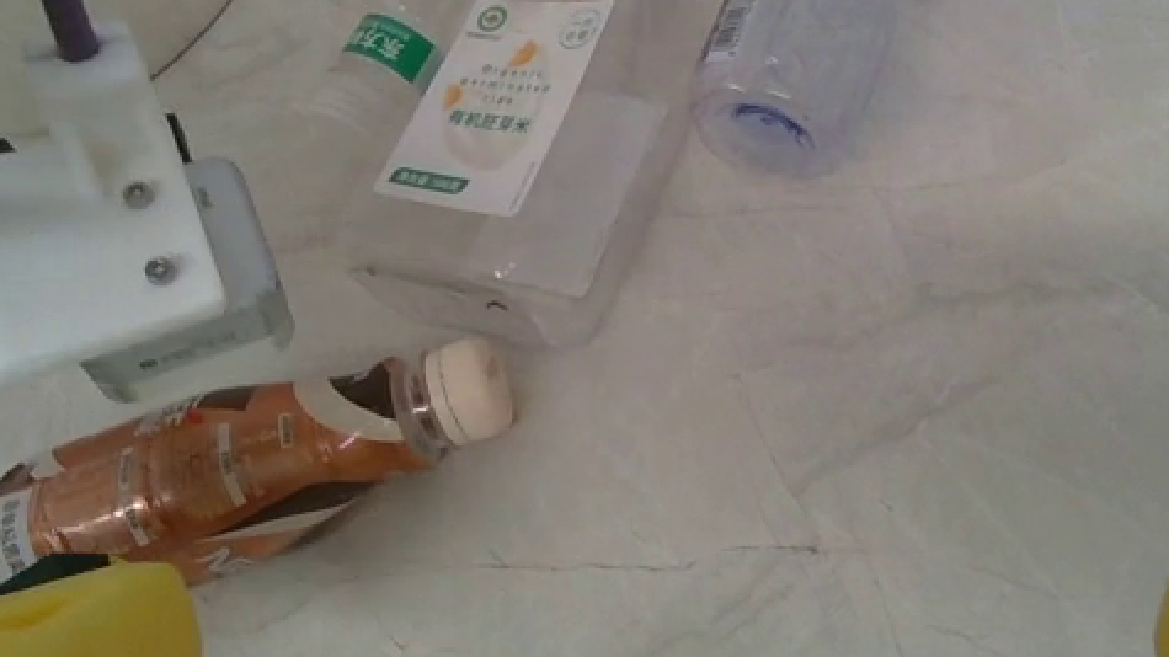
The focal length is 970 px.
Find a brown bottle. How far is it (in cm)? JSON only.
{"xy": [230, 476], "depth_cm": 28.7}
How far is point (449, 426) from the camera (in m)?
0.298
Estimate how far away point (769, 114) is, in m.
0.295
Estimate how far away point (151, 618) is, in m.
0.086
